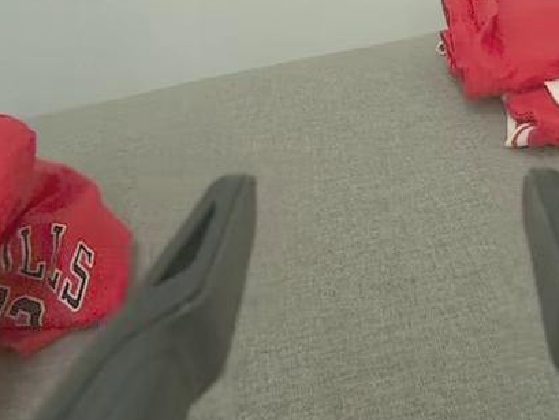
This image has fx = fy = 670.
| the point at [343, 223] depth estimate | 30.5 cm. |
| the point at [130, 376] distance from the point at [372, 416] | 16.5 cm. |
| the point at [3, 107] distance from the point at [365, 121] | 44.3 cm. |
